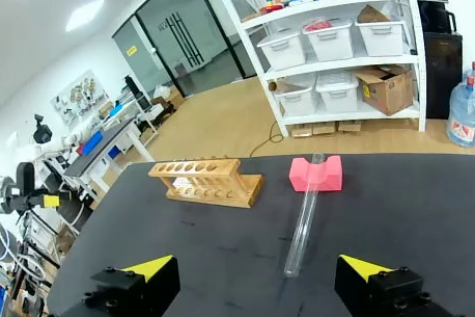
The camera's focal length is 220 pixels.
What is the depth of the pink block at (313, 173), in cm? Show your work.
Real size ~ 8.2 cm
Edges: (289, 174), (341, 173)
Size in pixels = sqrt((341 - 289)**2 + (174 - 173)**2) = 52 px
Depth = focal length * real size / size in pixels = 220 * 8.2 / 52 = 34.7 cm
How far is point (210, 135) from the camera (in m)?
2.437
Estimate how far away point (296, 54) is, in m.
1.269
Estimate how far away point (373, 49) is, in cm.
102.1
